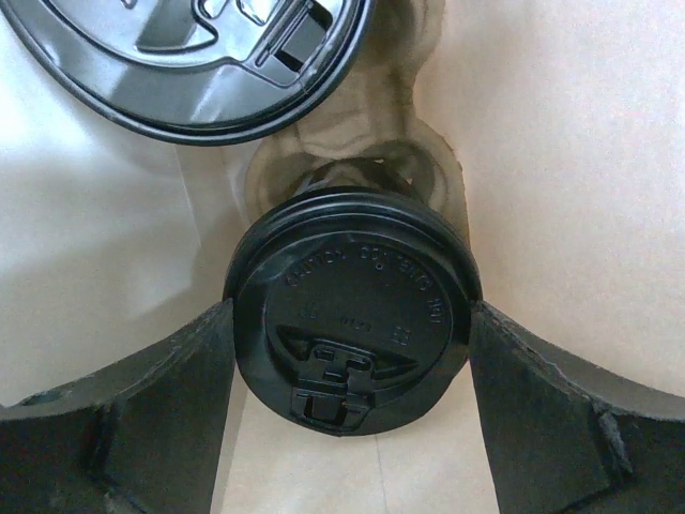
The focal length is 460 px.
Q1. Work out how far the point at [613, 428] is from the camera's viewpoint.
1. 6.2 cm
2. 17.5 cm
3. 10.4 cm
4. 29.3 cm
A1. 1

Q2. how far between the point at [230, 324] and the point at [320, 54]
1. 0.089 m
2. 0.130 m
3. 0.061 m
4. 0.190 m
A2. 1

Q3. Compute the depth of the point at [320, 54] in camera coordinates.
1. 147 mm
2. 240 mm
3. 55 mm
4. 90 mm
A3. 1

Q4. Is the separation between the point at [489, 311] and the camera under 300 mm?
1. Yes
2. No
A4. 1

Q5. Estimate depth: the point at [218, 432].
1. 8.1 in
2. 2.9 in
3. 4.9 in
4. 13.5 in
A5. 3

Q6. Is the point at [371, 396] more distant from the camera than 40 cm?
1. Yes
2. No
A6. 2

